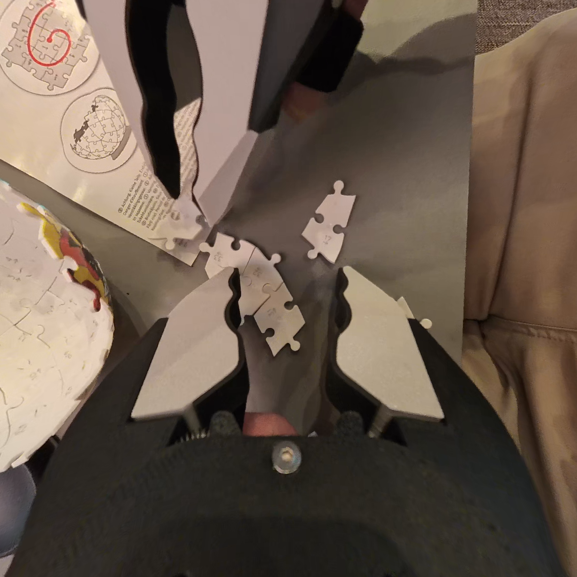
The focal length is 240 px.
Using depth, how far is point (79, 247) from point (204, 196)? 5.5 cm.
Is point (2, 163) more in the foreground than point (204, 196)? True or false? False.
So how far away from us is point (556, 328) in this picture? 15.2 cm.
